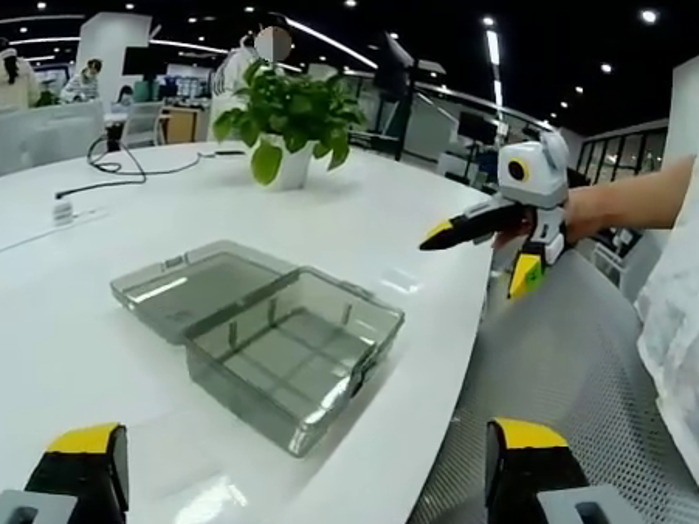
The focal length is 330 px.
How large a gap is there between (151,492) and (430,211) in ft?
2.972

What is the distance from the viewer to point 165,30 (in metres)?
3.933

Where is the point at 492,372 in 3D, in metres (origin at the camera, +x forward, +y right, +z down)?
(0.304, 0.152, 0.111)

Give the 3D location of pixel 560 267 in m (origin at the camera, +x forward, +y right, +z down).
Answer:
(0.328, 0.250, 0.002)

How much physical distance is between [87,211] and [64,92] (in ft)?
11.488

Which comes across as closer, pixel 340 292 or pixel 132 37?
pixel 340 292

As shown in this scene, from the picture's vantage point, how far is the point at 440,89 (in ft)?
16.749

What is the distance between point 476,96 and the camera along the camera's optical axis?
5.106 meters

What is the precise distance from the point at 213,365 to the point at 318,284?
6.12 inches

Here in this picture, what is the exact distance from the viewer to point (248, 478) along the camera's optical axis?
0.546ft

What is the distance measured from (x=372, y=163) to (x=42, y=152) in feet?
4.750

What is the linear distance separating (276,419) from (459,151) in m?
5.947

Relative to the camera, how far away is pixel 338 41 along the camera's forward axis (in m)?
4.682

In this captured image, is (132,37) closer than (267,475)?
No

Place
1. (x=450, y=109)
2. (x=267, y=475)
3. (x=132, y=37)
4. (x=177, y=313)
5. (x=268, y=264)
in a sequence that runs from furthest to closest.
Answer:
(x=450, y=109), (x=132, y=37), (x=268, y=264), (x=177, y=313), (x=267, y=475)

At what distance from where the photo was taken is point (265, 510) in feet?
0.490

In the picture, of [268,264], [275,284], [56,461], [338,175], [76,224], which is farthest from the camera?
[338,175]

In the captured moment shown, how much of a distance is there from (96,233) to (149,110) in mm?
2802

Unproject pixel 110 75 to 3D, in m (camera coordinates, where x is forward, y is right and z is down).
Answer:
(3.230, -3.312, -2.856)

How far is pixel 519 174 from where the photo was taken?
299 mm

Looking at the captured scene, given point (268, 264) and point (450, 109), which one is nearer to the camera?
point (268, 264)

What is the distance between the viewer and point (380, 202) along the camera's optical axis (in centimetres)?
87.3

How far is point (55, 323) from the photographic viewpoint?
215mm
